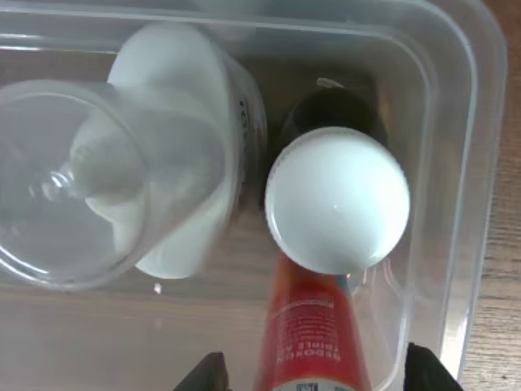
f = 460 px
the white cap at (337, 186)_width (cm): 2.9
